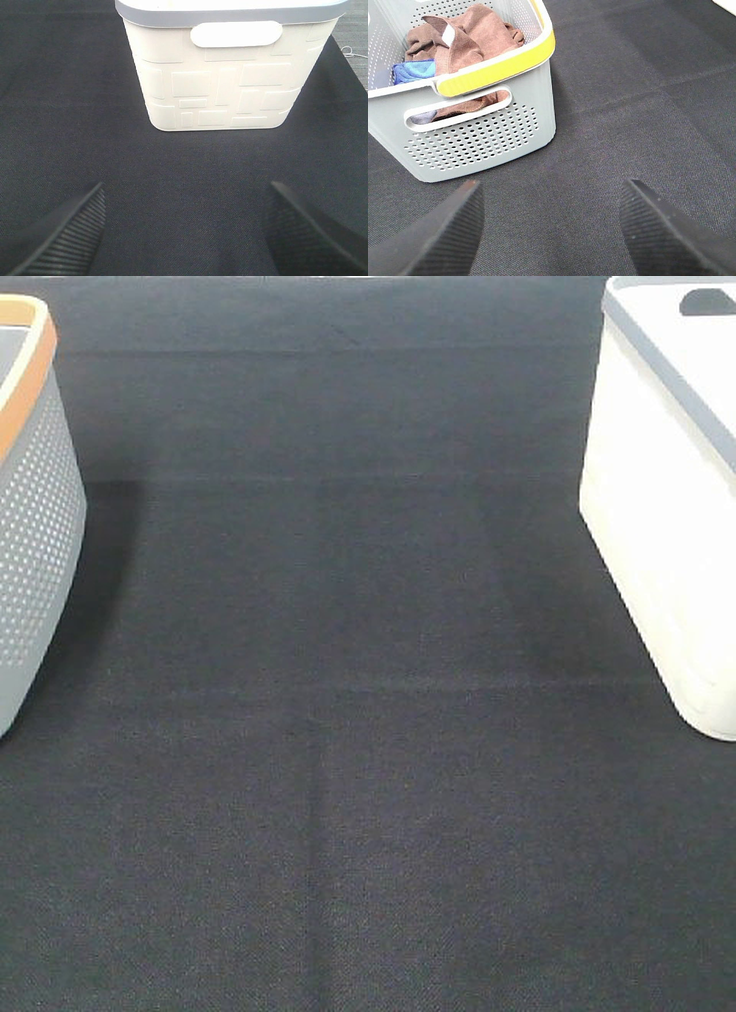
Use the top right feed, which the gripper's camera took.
From the hand's current position, the grey perforated basket @ 483,144 is to the left.
The along-axis distance from the fingertips to the grey perforated basket @ 483,144 works out to 9.9 inches.
